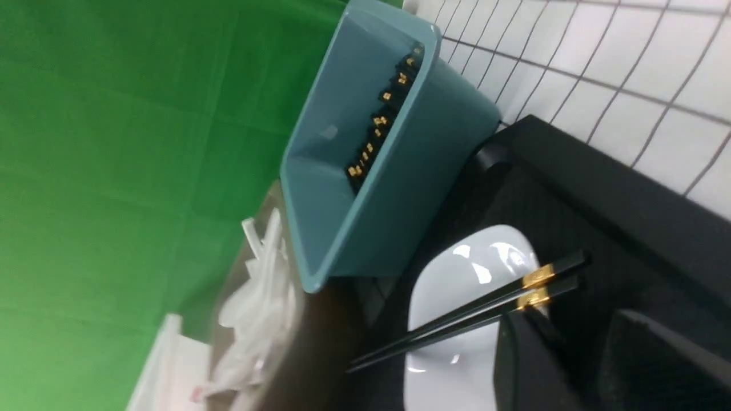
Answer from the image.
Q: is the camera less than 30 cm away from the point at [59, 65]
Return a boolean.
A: False
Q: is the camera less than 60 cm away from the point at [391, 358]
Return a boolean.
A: True
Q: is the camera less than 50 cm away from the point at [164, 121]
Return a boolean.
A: False
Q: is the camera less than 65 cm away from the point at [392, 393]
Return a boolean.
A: True
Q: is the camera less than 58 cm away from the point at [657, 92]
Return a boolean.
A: True
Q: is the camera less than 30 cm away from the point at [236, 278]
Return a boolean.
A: False
